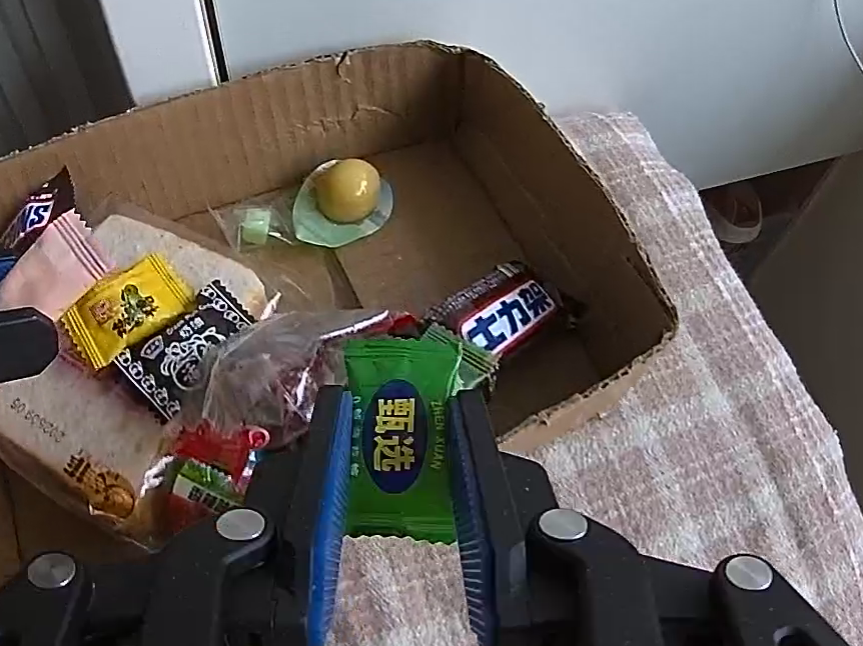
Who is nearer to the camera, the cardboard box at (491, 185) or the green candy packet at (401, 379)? the green candy packet
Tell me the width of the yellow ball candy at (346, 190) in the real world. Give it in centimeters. Just about 2.9 cm.
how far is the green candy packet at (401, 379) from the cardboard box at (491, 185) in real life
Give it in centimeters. Roughly 17.5 cm.
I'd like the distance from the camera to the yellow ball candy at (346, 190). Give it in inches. Its depth is about 10.3 in.
